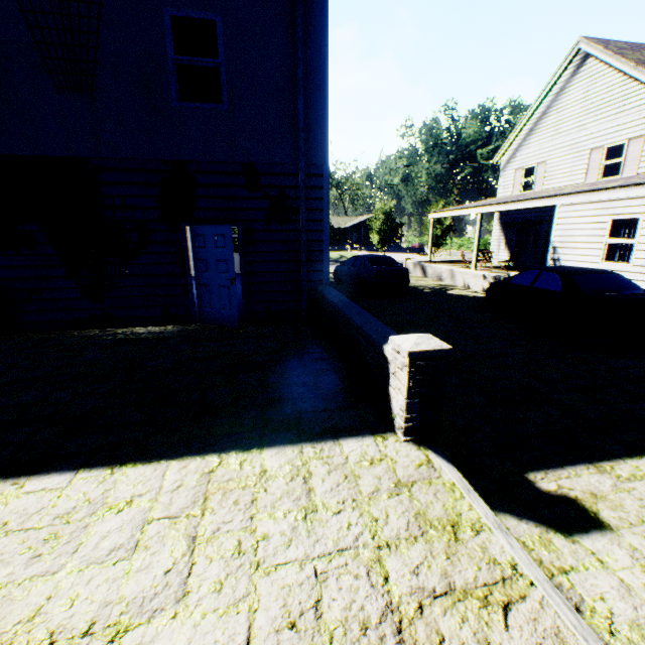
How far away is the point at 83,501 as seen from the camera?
250cm

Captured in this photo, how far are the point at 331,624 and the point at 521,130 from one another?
26.0 meters

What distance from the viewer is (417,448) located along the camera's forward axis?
309cm

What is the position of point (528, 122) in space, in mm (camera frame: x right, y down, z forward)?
(12522, -12154, 19594)

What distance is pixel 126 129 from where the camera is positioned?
6336 millimetres

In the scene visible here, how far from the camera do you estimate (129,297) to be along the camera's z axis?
7.12 metres

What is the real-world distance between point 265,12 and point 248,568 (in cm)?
870

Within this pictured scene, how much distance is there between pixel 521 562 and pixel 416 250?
207 feet

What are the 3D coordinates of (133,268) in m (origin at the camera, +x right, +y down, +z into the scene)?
(-4.09, -1.17, 6.99)

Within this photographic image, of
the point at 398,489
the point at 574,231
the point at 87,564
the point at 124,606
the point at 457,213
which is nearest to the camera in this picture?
the point at 124,606

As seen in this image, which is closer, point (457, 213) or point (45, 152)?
point (45, 152)

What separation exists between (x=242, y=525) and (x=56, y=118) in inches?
311

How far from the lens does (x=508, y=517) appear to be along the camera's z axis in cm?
283

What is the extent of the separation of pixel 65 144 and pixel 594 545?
31.3ft

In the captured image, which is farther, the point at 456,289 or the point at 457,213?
the point at 457,213

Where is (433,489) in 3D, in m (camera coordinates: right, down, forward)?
(0.90, 1.34, 2.60)

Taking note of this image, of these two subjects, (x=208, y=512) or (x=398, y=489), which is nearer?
(x=208, y=512)

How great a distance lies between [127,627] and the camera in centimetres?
169

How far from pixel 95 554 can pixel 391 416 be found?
2.59 m

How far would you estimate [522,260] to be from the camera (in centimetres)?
2059

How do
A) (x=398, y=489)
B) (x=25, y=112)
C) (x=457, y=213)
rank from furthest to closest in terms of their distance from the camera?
(x=457, y=213)
(x=25, y=112)
(x=398, y=489)

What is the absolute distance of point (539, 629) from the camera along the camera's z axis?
167 centimetres

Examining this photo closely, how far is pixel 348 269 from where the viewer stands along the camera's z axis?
1548 cm
